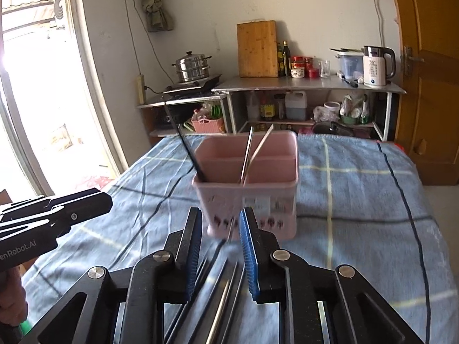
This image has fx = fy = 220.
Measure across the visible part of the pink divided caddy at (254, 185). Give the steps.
True size ~ 14.3 cm
Edges: (192, 185), (297, 185)
Size in the image = 297 - 192 = 105 px
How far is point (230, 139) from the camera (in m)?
0.351
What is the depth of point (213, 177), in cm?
33.0
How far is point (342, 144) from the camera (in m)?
0.510
